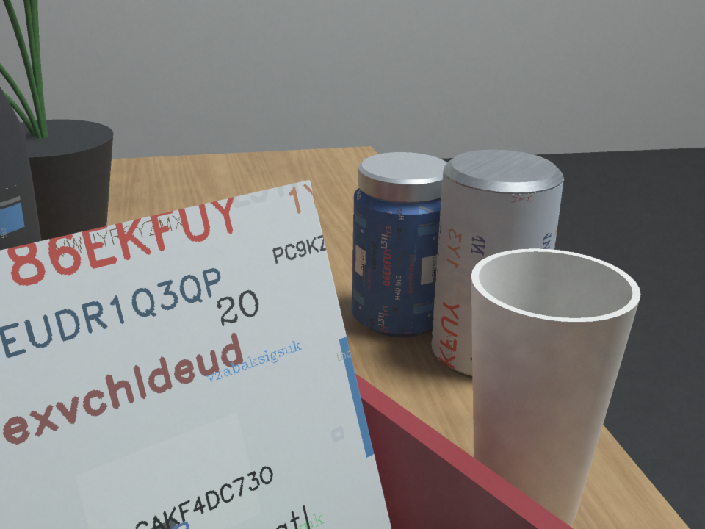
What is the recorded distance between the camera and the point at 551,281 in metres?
0.380

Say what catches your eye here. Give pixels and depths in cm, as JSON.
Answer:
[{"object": "cup", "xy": [546, 366], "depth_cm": 32.9}]

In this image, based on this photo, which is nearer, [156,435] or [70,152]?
[156,435]

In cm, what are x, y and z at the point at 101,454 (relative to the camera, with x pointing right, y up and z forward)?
(-7.3, -5.5, 24.5)

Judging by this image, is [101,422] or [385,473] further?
[385,473]

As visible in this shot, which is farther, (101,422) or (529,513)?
(529,513)

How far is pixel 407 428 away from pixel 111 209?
18.88 inches

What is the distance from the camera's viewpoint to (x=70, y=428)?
240 millimetres

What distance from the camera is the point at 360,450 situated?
0.296 m

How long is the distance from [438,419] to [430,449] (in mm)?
147

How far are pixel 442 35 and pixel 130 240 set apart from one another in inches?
114.95

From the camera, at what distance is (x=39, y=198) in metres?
0.588

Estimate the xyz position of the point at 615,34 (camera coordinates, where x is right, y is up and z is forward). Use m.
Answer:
(0.988, 0.864, 3.150)

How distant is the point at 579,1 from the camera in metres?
3.071

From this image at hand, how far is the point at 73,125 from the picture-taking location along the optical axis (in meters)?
0.644

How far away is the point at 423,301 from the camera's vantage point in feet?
1.707

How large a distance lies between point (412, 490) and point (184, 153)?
2.818m

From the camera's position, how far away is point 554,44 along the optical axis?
10.242 feet
